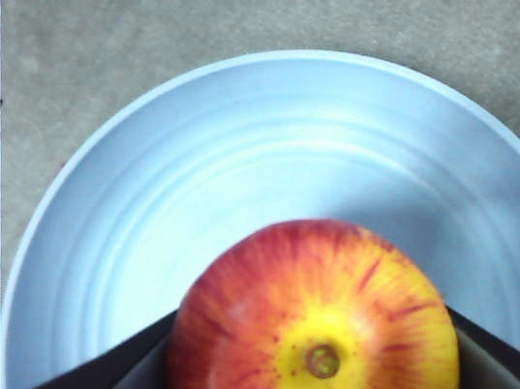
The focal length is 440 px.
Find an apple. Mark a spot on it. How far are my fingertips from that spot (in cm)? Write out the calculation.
Where the fingertips would meet: pixel (317, 315), depth ≈ 13.4 cm
Apple: pixel (313, 328), depth ≈ 8.9 cm
Ahead = object depth − fingertip depth = 8.9 − 13.4 = -4.5 cm
Right of the fingertips ≈ -0.1 cm
Down from the fingertips ≈ -0.6 cm
Distance = √(ahead² + right² + down²) = √((-4.5)² + (-0.1)² + (-0.6)²) = 4.5 cm
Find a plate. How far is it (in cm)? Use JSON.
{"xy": [250, 142], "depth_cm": 17.2}
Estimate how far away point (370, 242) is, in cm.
9.8
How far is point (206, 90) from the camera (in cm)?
16.1
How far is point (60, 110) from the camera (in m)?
0.190
